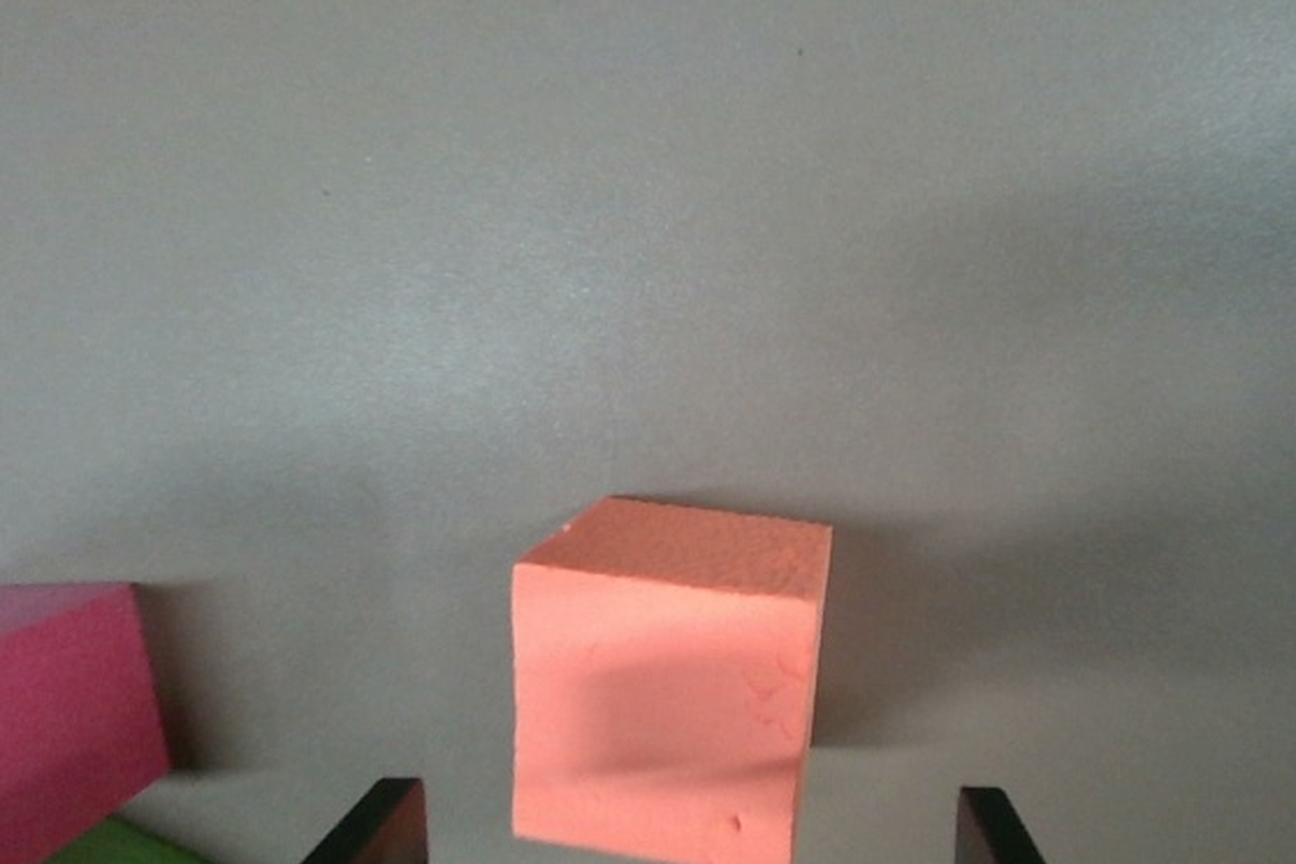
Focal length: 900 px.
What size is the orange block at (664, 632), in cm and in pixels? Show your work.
Actual size ≈ 8.0 cm
Edges: (634, 855), (682, 507)
Size in the image = √((682 - 634)² + (855 - 507)²) = 351 px
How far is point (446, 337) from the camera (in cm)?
22.8
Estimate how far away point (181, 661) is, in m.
0.26
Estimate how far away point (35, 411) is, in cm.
25.0
